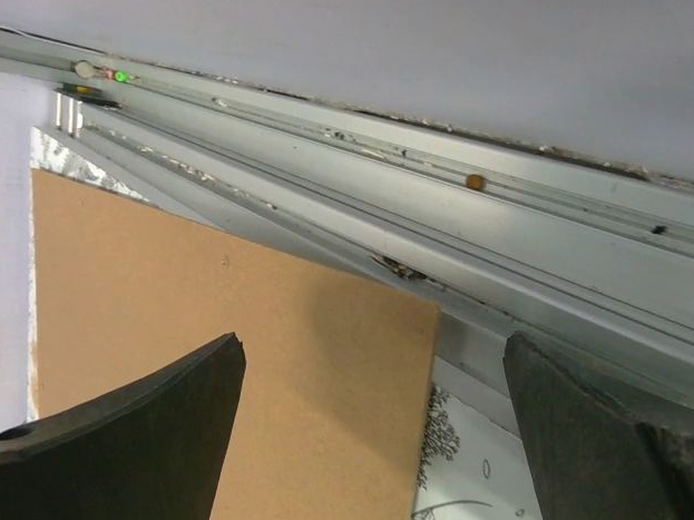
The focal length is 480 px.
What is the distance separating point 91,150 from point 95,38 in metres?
0.07

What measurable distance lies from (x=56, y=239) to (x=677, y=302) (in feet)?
1.41

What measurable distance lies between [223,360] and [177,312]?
14.8cm

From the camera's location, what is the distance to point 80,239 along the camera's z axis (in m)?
0.36

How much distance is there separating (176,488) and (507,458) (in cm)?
9.1

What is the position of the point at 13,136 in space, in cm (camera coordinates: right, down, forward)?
(-28.7, -10.7, 43.2)

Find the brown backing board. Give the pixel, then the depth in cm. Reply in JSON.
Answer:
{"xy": [234, 294], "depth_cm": 22.5}

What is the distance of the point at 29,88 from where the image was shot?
1.400 feet

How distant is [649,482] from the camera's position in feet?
0.22

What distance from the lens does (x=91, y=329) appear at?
363mm

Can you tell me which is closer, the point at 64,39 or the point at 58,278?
the point at 64,39

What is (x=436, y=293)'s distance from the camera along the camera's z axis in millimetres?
155

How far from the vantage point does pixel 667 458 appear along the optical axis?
6.4 centimetres

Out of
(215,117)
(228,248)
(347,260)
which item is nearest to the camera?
(347,260)

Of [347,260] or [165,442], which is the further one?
[347,260]

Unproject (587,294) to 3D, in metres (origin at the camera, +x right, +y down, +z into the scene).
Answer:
(0.066, 0.010, 0.128)

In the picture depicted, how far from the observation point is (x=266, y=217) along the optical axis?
0.684 ft

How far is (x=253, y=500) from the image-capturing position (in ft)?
0.76
